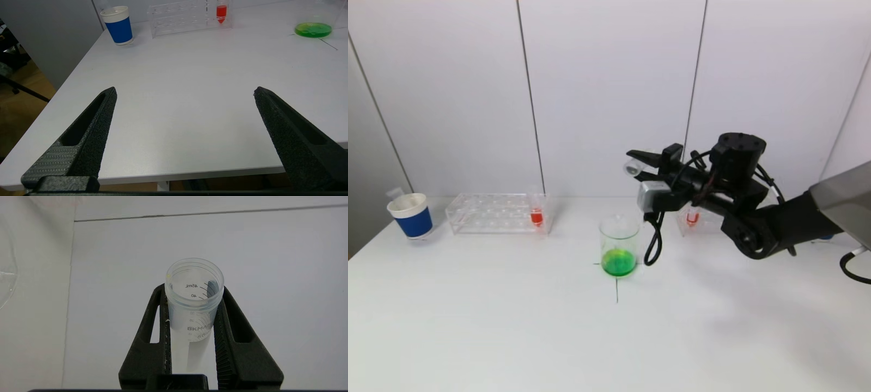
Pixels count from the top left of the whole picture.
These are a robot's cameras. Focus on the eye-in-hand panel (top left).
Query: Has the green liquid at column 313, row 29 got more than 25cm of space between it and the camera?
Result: Yes
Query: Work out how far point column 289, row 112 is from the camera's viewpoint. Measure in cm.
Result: 9.1cm
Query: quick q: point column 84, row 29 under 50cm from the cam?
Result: No
